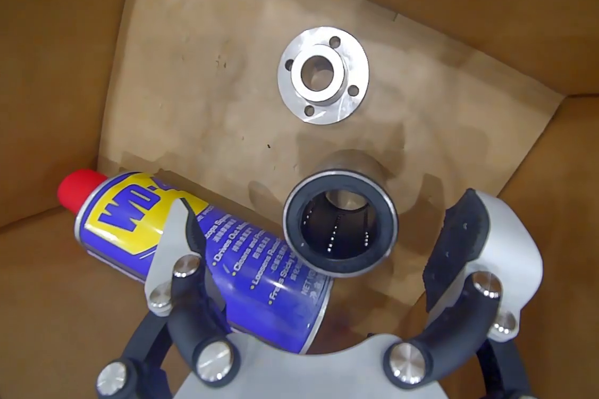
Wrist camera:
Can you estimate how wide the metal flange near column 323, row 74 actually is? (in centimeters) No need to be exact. ~5 centimeters.
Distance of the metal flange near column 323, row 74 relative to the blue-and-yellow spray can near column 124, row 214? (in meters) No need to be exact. ~0.14 meters.
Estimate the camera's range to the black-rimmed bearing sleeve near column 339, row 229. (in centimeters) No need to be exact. ~14 centimeters.
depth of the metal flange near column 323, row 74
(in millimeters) ~153 millimeters.
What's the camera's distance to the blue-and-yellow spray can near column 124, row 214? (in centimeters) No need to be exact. ~14 centimeters.
